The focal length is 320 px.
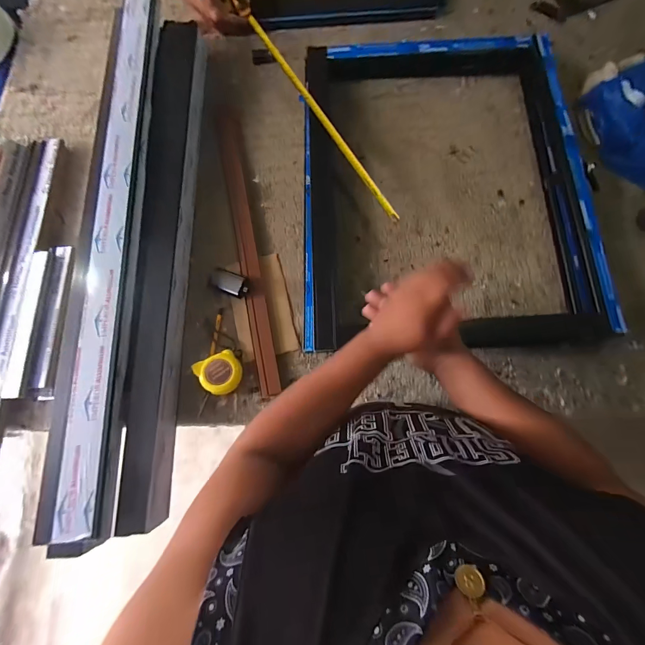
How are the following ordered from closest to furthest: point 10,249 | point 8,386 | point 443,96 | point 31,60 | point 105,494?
point 105,494 → point 8,386 → point 10,249 → point 443,96 → point 31,60

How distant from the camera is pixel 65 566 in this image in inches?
53.42

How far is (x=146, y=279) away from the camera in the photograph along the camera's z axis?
63.1 centimetres

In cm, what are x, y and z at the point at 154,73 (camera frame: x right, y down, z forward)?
(-37.4, -56.0, 73.7)

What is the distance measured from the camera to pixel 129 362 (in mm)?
591

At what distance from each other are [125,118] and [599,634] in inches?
37.65

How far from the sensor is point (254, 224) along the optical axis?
72.8 cm

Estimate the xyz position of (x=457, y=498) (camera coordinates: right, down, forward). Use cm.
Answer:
(10.3, 13.2, 23.9)

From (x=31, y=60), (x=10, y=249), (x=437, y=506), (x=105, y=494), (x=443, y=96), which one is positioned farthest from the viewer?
(x=31, y=60)

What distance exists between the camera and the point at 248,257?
0.70 metres

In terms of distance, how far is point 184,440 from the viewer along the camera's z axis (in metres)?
1.31

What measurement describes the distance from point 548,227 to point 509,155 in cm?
20.0

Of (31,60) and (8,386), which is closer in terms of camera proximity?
(8,386)

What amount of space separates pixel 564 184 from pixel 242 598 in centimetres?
85.0

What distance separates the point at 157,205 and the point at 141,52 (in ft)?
1.22

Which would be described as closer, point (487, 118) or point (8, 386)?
point (8, 386)

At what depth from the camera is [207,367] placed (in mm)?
623

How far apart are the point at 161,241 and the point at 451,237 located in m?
0.61

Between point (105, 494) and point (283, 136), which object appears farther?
point (283, 136)

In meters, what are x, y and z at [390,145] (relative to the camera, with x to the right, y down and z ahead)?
(0.166, -0.419, 0.751)

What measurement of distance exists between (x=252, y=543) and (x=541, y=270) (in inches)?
29.03

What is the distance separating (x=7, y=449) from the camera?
5.020 feet

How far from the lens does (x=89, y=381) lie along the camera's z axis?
0.56 metres
